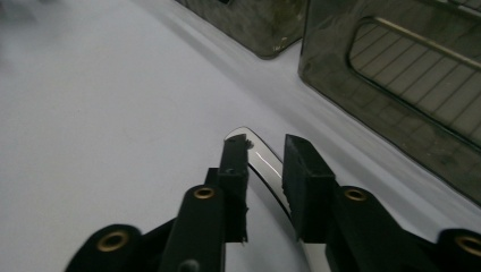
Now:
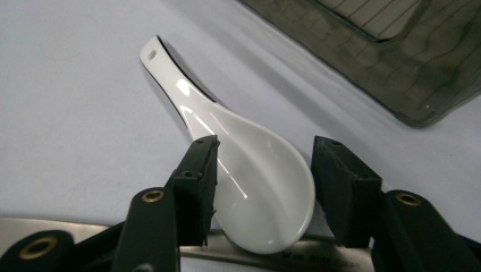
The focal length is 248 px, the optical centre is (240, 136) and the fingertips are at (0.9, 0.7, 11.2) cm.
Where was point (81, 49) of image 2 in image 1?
[163, 132]
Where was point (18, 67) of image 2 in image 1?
[103, 148]
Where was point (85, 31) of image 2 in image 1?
[167, 114]
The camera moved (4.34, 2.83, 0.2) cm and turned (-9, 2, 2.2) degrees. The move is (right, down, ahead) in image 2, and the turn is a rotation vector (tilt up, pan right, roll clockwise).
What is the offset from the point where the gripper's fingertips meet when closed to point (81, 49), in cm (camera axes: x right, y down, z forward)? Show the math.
In image 1: (163, 132)
Lens distortion: small
Without the rotation = (163, 132) rotated by (9, -2, -2.2) degrees = (151, 96)
Parallax in x = 151 - 81 = 70 px
Pixels from centre = 151 - 240 = -89 px
Depth = (focal length · move right - pixels from centre · move ahead) / parallax = (248 · 4.34 - (-89) · 0.2) / 70 = (1076.32 - (-17.8)) / 70 = 1094.12 / 70 = 15.6 cm
Right of the camera ≈ -10.1 cm
Down from the camera ≈ -5.6 cm
Offset = (right, down, depth) - fingertips = (-10.1, -5.6, 15.6) - (0.9, 0.7, 11.2) = (-11.0, -6.3, 4.4) cm
Between the fingers? no
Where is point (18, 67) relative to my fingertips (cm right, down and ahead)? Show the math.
In image 1: (103, 148)
Lens distortion: small
Without the rotation = (103, 148) rotated by (9, -2, -2.2) degrees = (91, 114)
Parallax in x = 91 - 18 = 73 px
Pixels from centre = 91 - 240 = -149 px
Depth = (focal length · move right - pixels from centre · move ahead) / parallax = (248 · 4.34 - (-149) · 0.2) / 73 = (1076.32 - (-29.8)) / 73 = 1106.12 / 73 = 15.2 cm
Right of the camera = (x - centre x) · depth / focal length = (18 - 240) · 15.2 / 248 = -13.6 cm
Down from the camera = (y - centre y) · depth / focal length = (67 - 136) · 15.2 / 248 = -4.2 cm
Offset = (right, down, depth) - fingertips = (-13.6, -4.2, 15.2) - (0.9, 0.7, 11.2) = (-14.5, -4.9, 4.0) cm
Between the fingers? no
